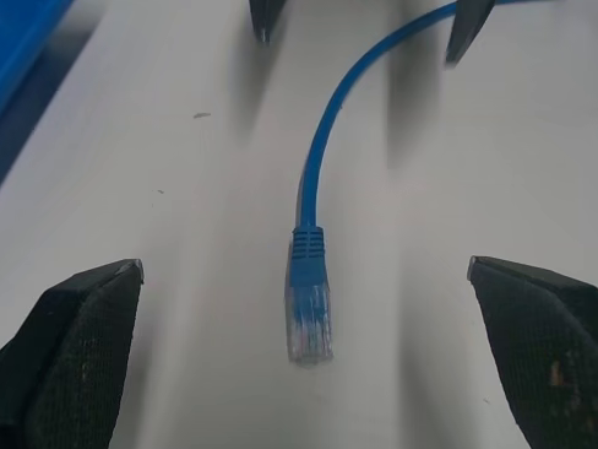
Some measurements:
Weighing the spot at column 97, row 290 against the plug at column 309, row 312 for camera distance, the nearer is the spot at column 97, row 290.
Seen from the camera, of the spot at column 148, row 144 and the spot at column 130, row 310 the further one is the spot at column 148, row 144.
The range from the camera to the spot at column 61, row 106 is 196 mm.
